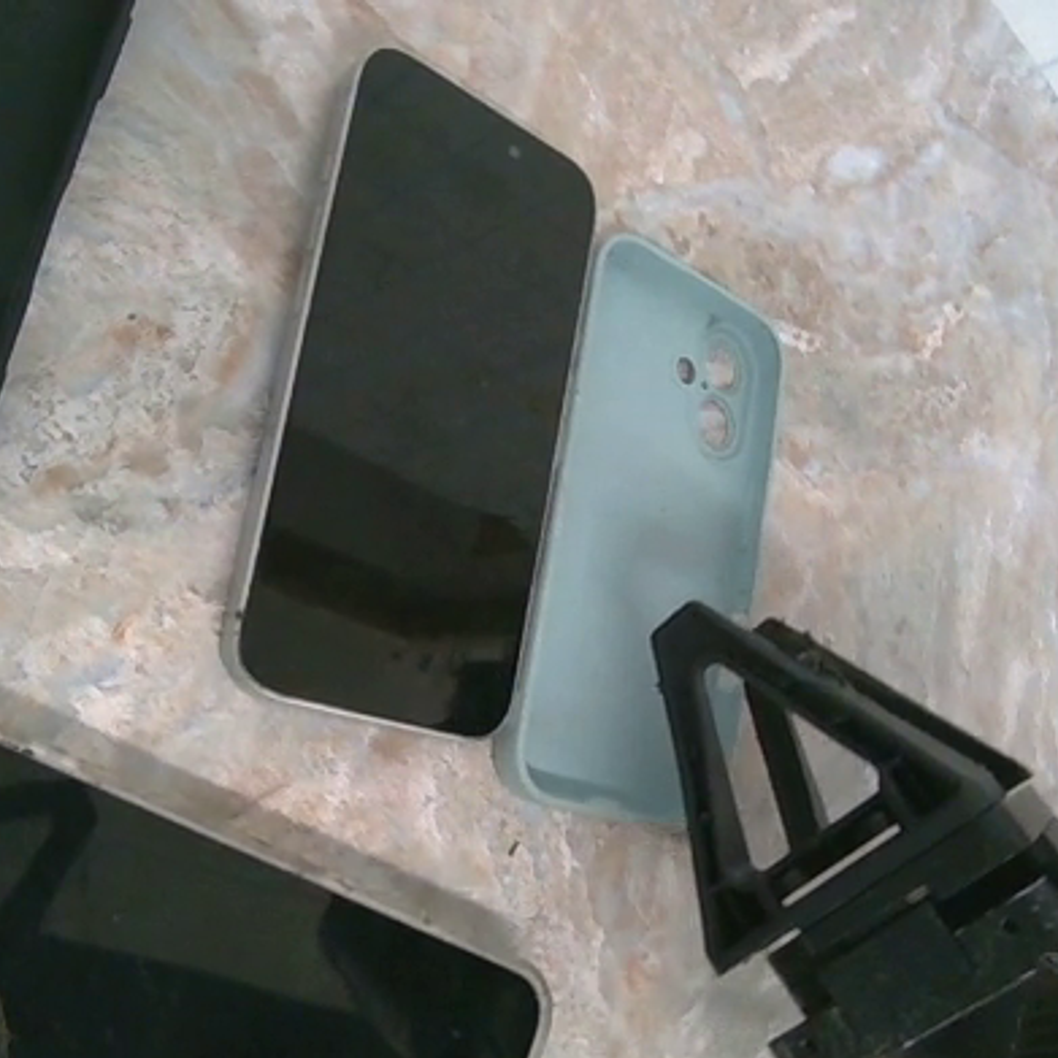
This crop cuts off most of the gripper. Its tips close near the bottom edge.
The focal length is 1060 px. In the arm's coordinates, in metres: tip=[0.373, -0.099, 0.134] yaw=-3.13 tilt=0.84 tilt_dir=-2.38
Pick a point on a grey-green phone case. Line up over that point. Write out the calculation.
Grey-green phone case: at (675, 393)
Spot straight below the gripper: (88, 873)
Offset right in the picture ≈ 0.162 m
Offset up in the picture ≈ 0.116 m
Picture right, in the arm's axes = (cos(yaw), sin(yaw)) = (cos(-3.13), sin(-3.13)) = (-1.000, -0.012)
Picture up, in the arm's axes = (-sin(yaw), cos(yaw)) = (0.012, -1.000)
Move = offset right · picture right + offset up · picture up = 0.162 · (-1.000, -0.012) + 0.116 · (0.012, -1.000) = (-0.161, -0.118) m
New position = tip + move = (0.373, -0.099) + (-0.161, -0.118) = (0.212, -0.217) m
Distance to move = √((-0.161)² + (-0.118)²) = 0.200 m
Lined up before the move (within 0.02 m)? 0.200 ≥ 0.02, so no
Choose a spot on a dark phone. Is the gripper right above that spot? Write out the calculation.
Dark phone: at (399, 542)
Spot straight below the gripper: (88, 873)
Offset right in the picture ≈ 0.066 m
Offset up in the picture ≈ 0.064 m
Picture right, in the arm's axes = (cos(yaw), sin(yaw)) = (cos(-3.13), sin(-3.13)) = (-1.000, -0.012)
Picture up, in the arm's axes = (-sin(yaw), cos(yaw)) = (0.012, -1.000)
Move = offset right · picture right + offset up · picture up = 0.066 · (-1.000, -0.012) + 0.064 · (0.012, -1.000) = (-0.065, -0.065) m
New position = tip + move = (0.373, -0.099) + (-0.065, -0.065) = (0.308, -0.164) m
Distance to move = √((-0.065)² + (-0.065)²) = 0.092 m
Lined up (within 0.02 m)? 0.092 ≥ 0.02, so no
